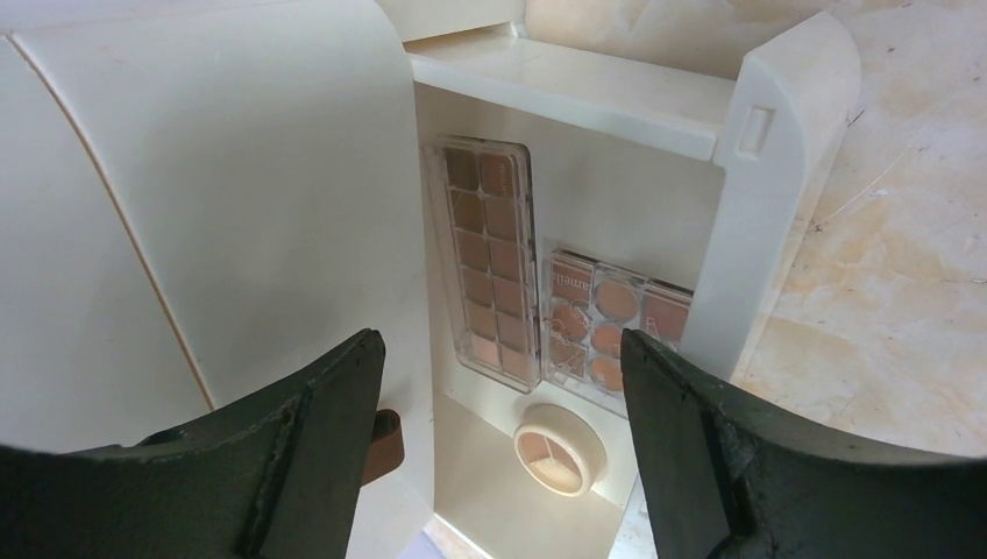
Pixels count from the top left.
[request] The gripper needs to line up with the brown clip; what side-to-side move does that take?
[reply] left 4.0 centimeters
[request] After a 3 centimeters push forward along its pointing axis, is the end effector still shy of the eyeshadow palette at (601, 299)?
[reply] yes
[request] Is the eyeshadow palette at (601, 299) to the gripper's left or to its right?
[reply] right
